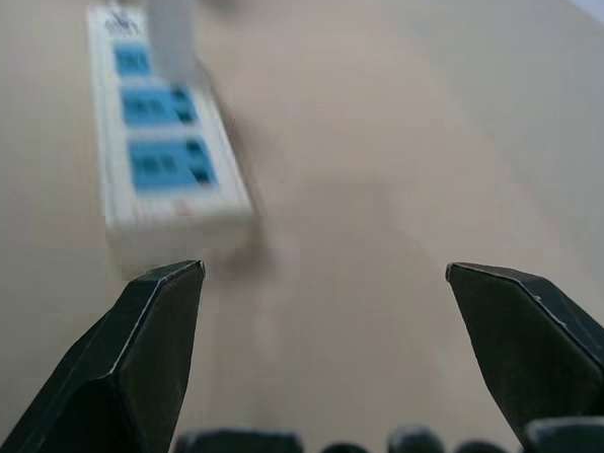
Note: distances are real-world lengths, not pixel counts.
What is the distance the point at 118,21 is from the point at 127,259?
0.531 ft

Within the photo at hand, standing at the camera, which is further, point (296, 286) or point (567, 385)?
point (296, 286)

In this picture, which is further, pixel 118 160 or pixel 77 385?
pixel 118 160

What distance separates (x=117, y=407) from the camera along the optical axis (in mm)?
58

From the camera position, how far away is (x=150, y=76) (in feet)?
0.715

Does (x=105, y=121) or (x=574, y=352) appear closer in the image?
(x=574, y=352)

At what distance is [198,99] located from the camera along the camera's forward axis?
0.215 metres

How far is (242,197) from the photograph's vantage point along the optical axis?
18.2 cm

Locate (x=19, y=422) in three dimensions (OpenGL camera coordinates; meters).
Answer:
(-0.039, -0.027, -0.054)

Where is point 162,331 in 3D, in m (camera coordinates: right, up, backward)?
(-0.026, -0.019, -0.072)

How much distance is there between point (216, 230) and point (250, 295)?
3.4 cm

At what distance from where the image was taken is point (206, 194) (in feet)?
0.581

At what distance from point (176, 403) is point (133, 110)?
0.536 ft

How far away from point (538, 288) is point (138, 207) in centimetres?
14.4

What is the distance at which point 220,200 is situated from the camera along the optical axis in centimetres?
17.7

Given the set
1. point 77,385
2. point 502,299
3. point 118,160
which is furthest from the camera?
point 118,160

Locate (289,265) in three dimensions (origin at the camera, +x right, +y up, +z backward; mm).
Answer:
(-7, -19, -200)

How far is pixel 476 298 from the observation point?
9.1 cm

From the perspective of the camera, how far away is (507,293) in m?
0.079

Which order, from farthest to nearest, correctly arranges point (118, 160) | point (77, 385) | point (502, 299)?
point (118, 160) > point (502, 299) > point (77, 385)

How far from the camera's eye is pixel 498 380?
0.083 metres

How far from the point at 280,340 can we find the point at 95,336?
0.376 feet
